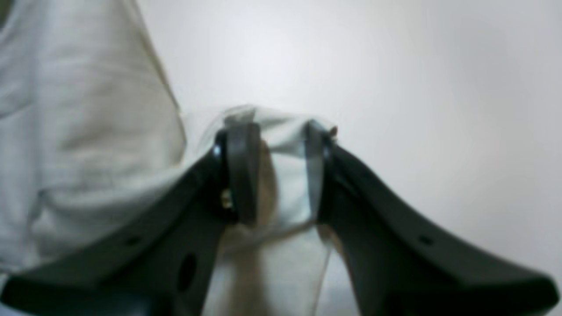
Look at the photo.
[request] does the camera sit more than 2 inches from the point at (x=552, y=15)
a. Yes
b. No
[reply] a.
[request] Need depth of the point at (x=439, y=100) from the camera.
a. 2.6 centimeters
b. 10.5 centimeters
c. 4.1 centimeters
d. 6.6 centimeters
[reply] b.
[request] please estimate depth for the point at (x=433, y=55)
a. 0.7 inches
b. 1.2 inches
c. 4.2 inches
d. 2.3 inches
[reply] c.
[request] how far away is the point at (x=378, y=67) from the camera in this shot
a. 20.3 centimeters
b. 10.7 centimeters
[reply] b.
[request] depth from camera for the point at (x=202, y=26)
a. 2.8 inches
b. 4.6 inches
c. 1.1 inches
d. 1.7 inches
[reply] b.
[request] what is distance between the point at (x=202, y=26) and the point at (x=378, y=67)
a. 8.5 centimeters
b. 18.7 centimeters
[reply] a.
